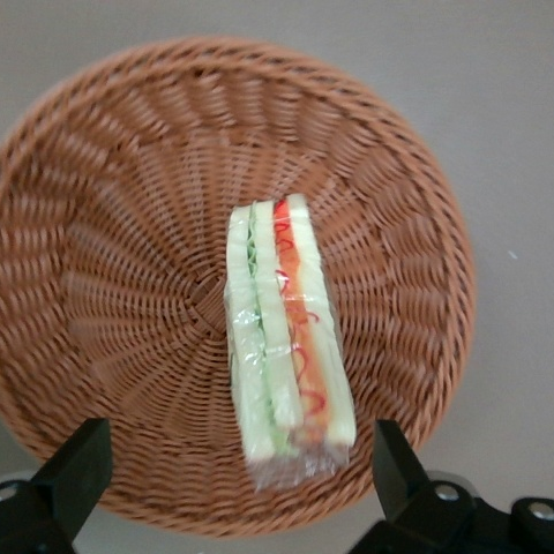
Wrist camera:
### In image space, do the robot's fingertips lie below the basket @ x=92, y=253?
Yes.

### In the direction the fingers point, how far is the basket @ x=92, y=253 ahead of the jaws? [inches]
5.3 in.

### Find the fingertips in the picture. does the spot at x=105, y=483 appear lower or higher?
In the picture, the spot at x=105, y=483 appears lower than the fingertips.

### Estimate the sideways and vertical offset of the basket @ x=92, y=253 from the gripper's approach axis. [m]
Move the gripper 0.107 m to the left and 0.050 m up.

